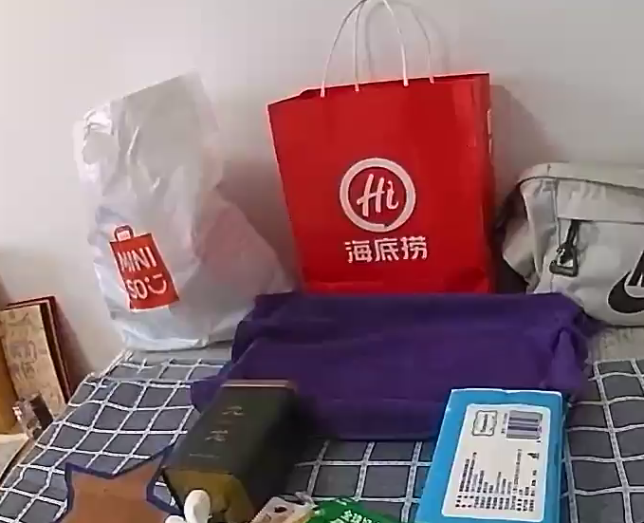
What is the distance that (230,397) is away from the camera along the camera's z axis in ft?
1.66

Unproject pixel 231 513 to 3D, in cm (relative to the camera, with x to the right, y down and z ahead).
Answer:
(-8.0, 19.1, 42.9)

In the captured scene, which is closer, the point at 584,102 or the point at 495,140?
the point at 584,102

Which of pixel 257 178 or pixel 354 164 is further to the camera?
pixel 257 178

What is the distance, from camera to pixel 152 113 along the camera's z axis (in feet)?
1.99

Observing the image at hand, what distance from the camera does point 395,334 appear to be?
653 mm

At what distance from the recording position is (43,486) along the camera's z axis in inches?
21.16

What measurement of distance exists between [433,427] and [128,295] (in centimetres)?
43.0

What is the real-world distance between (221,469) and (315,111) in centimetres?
39.0

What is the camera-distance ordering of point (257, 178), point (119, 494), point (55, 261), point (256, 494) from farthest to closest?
1. point (55, 261)
2. point (257, 178)
3. point (119, 494)
4. point (256, 494)

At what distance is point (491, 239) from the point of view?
0.66 meters

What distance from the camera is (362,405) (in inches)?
19.47

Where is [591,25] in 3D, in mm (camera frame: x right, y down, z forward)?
(295, -299, 613)

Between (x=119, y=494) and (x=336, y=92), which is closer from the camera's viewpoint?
(x=119, y=494)

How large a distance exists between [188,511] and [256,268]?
380mm

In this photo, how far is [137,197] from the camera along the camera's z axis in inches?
25.24

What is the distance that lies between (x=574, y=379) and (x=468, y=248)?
213 mm

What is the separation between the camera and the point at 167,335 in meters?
0.73

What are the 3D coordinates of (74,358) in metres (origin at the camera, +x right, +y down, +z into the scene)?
(-0.496, 0.159, 1.072)

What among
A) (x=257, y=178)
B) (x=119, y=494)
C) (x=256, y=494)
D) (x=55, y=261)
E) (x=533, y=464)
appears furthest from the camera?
(x=55, y=261)

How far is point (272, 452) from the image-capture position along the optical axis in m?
0.46

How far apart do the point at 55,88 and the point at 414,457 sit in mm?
799

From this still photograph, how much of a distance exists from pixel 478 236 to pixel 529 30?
10.44 inches
